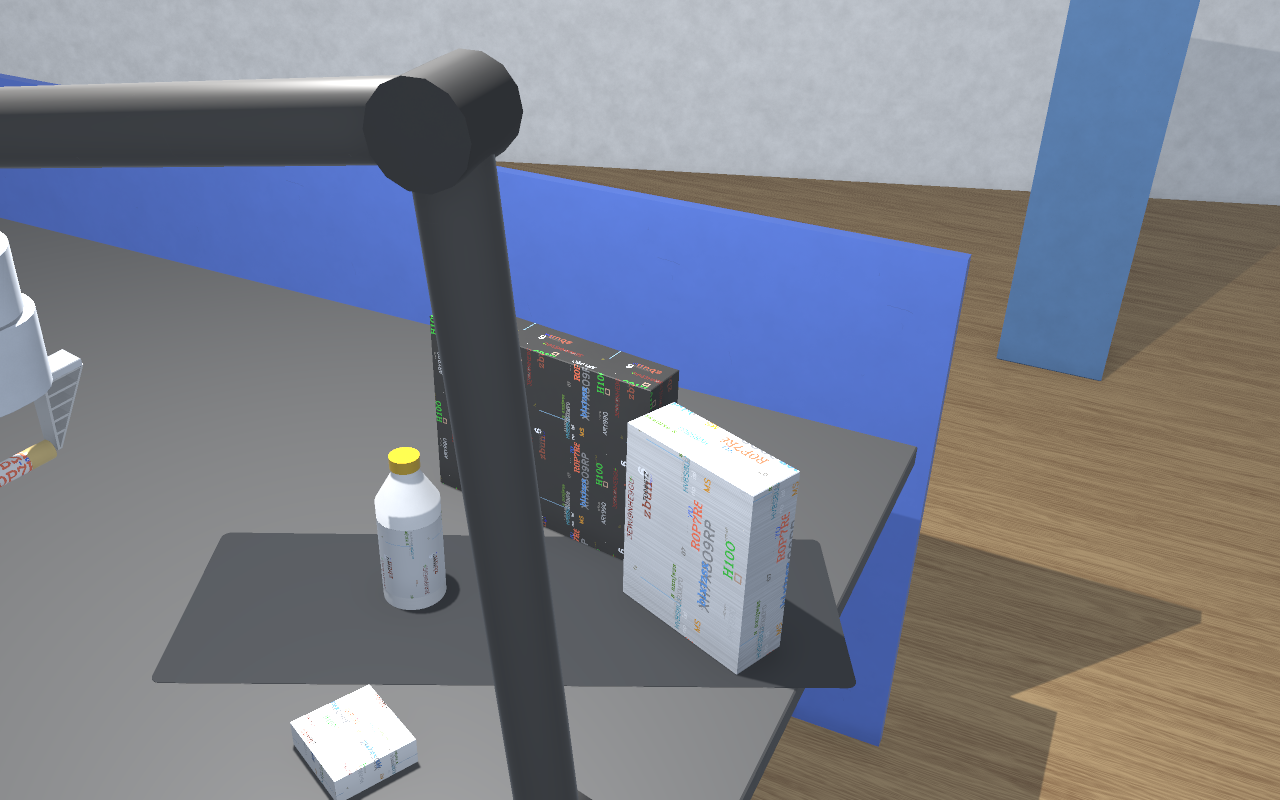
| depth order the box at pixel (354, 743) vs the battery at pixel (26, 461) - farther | The box |
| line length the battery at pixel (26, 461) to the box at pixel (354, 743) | 14.3 inches |
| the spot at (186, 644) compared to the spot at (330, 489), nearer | The spot at (186, 644) |
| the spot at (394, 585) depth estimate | 45.2 inches |
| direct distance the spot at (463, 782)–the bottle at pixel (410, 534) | 9.9 inches |
